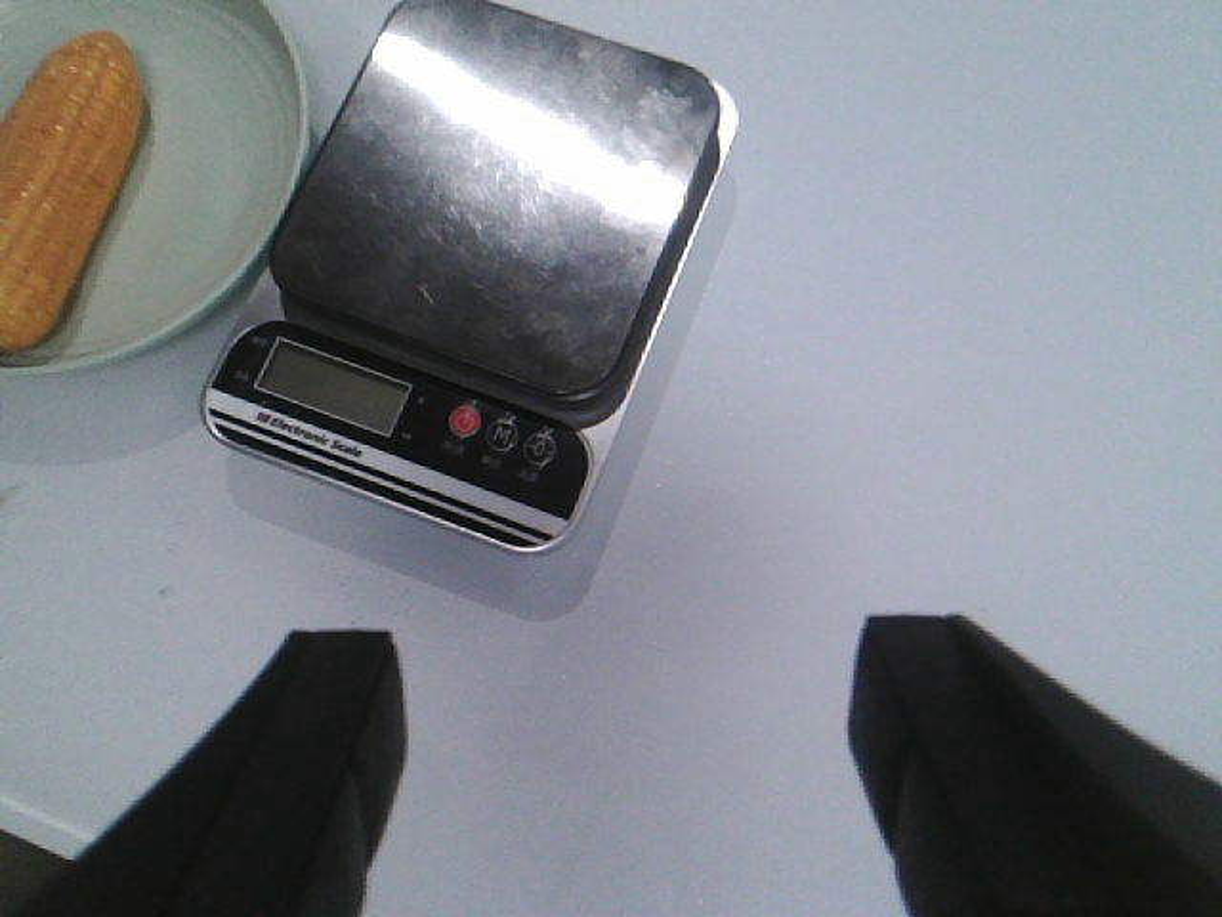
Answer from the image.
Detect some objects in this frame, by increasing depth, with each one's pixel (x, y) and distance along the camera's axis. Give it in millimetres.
1. black electronic scale: [476, 266]; 342 mm
2. pale green plate: [224, 144]; 392 mm

